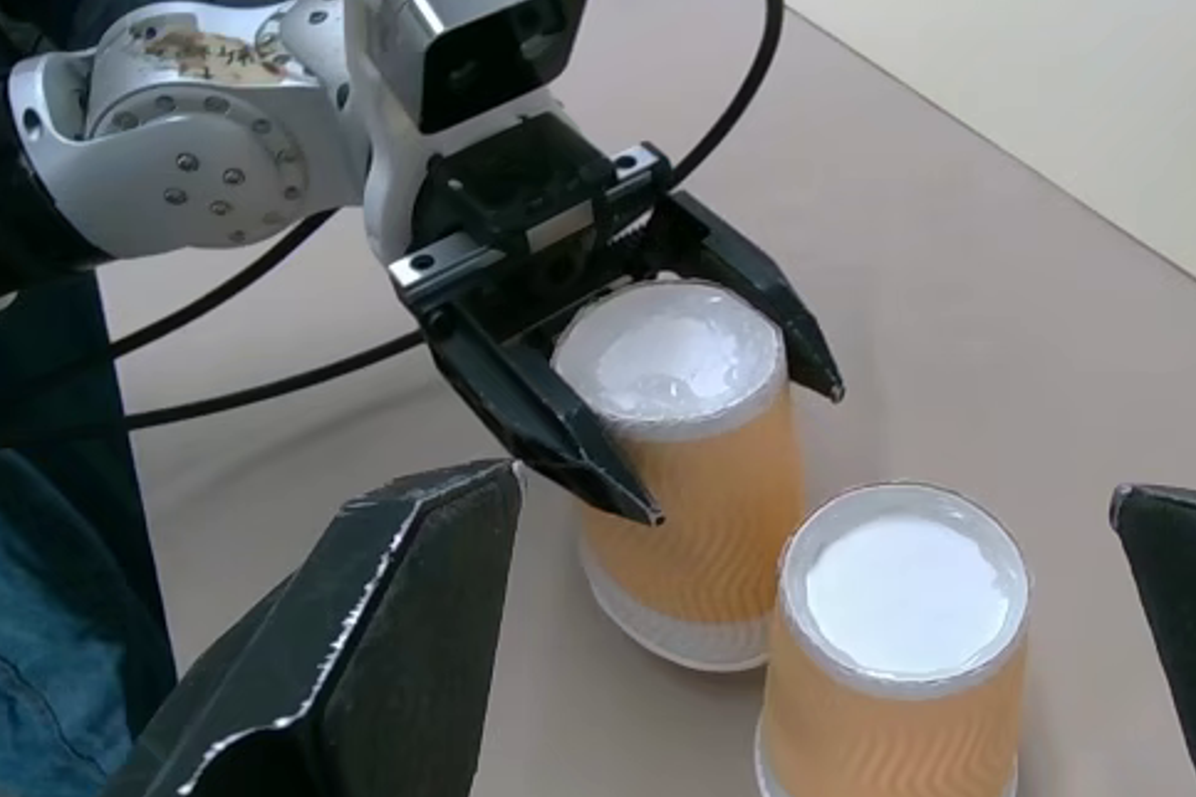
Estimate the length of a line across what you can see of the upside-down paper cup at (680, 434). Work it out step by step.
Physical size ≈ 10.8 cm
Opposite edges: (659, 280), (714, 672)
Size in pixels = √((714 - 659)² + (672 - 280)²) = 396 px
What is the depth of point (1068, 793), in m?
0.247
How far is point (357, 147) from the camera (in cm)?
26.8
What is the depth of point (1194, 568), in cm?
8.8
